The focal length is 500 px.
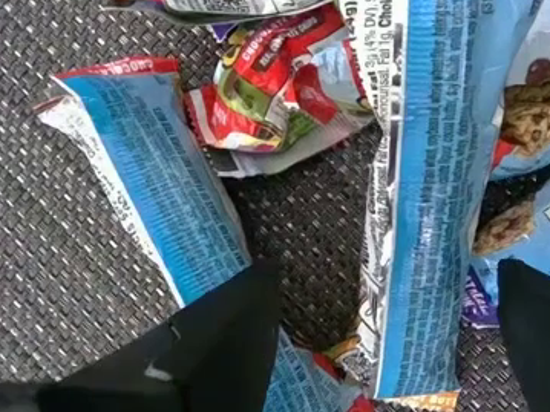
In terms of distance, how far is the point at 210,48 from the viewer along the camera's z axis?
155mm

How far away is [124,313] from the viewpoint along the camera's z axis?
0.160 m

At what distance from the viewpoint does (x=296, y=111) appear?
0.416ft

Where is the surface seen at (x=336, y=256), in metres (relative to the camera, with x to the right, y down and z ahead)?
(0.018, 0.015, 0.145)

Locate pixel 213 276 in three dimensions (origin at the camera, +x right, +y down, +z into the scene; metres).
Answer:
(-0.014, 0.017, 0.122)

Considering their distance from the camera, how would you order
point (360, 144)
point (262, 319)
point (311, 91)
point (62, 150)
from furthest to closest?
point (62, 150)
point (360, 144)
point (311, 91)
point (262, 319)

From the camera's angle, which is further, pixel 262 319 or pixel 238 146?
pixel 238 146

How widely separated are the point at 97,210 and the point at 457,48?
0.122 meters

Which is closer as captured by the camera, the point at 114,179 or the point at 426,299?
the point at 426,299

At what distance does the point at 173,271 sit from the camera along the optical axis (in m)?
0.121

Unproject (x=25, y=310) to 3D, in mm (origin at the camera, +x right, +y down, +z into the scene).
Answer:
(-77, 32, 168)

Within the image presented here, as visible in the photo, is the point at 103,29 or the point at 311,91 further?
the point at 103,29

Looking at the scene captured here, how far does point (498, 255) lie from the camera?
116 millimetres

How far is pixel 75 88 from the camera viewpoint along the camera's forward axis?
5.20 inches

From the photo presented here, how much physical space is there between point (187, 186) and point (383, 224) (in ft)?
0.175

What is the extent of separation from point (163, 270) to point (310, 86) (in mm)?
56

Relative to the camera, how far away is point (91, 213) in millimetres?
163

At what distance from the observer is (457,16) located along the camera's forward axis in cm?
7.8

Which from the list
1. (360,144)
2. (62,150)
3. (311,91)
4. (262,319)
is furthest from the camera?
(62,150)

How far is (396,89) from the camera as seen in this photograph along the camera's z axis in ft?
0.276

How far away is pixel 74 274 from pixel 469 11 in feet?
0.453

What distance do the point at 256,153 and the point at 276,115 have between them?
1.2 centimetres

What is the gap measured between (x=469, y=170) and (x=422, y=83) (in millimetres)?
20
